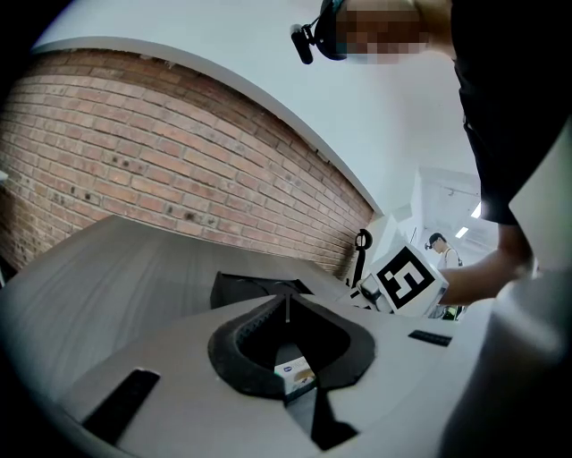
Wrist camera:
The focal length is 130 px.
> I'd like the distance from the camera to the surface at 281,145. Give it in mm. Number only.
630
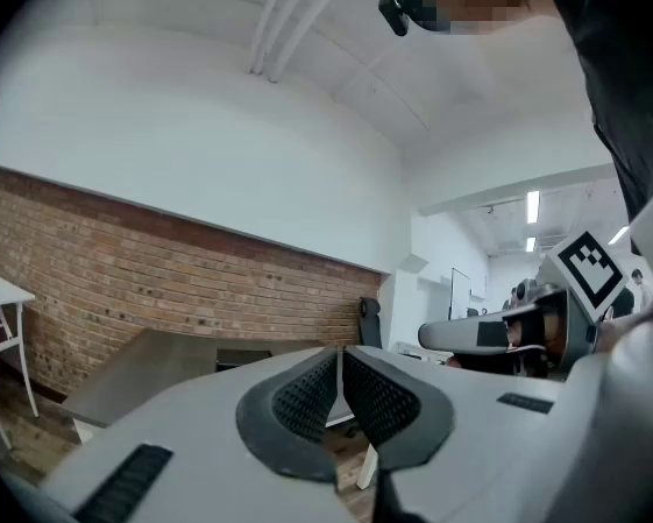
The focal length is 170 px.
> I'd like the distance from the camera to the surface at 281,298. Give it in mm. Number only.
1229
